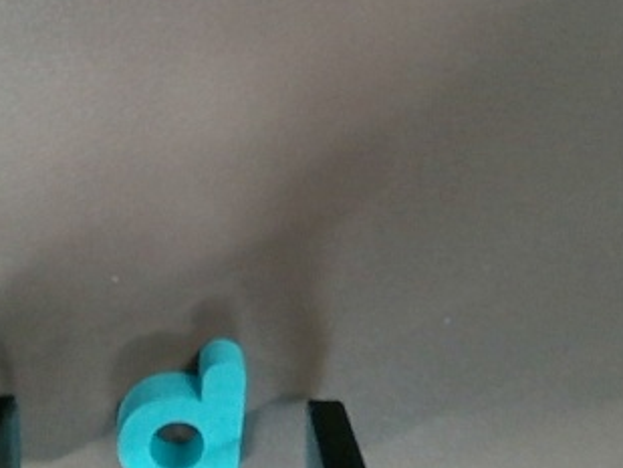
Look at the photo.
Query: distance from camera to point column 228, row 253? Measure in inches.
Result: 5.8 inches.
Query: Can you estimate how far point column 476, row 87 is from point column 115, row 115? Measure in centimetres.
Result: 6.3 centimetres.
